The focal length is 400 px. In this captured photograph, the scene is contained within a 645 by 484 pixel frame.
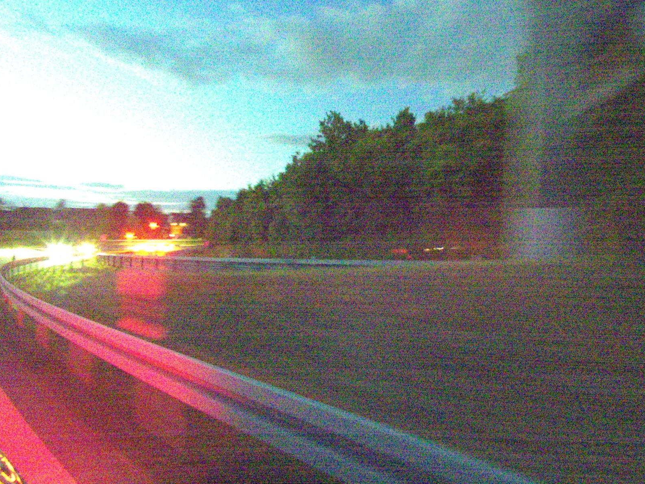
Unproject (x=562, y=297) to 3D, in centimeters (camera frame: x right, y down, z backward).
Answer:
(243, 54, -422)

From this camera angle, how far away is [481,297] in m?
4.64

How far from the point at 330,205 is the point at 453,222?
34.3ft

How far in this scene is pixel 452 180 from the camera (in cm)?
2879

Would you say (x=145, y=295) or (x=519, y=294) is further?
(x=145, y=295)

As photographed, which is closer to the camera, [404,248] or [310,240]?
[404,248]

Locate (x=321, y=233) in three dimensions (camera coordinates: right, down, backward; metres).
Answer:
(-0.08, -0.71, -34.15)

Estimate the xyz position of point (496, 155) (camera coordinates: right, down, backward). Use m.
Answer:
(12.77, -6.18, -30.40)

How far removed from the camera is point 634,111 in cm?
528

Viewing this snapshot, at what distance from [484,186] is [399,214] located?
255 inches

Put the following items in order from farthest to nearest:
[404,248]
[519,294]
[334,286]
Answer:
[404,248] > [334,286] > [519,294]

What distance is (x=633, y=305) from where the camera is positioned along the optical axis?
12.6ft

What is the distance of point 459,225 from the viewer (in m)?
27.1

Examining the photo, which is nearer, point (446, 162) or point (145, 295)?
point (145, 295)

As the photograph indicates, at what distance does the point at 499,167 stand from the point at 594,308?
28.8 metres

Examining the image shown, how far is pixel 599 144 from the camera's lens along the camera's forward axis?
99.7 feet

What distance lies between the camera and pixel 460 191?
27711mm

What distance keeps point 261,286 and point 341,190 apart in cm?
2620

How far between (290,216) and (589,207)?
22745 mm

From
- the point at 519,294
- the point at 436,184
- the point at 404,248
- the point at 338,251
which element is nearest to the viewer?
the point at 519,294

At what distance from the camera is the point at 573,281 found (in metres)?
4.47

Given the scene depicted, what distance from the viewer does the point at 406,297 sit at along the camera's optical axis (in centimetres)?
514

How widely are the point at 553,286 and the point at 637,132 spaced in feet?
7.81
